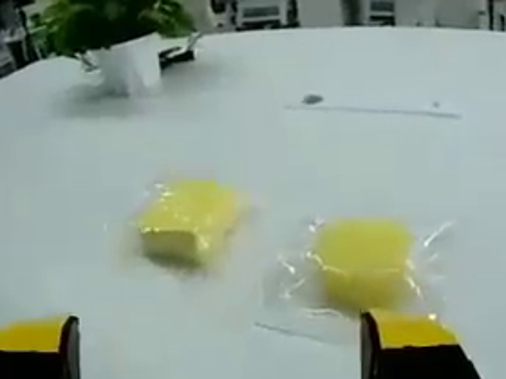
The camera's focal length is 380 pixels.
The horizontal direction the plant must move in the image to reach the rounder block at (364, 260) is right.
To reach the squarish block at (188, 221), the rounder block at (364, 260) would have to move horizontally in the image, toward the left.
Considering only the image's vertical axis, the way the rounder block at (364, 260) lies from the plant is down.
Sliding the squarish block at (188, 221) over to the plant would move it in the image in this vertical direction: up.
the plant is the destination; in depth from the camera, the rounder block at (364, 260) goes farther
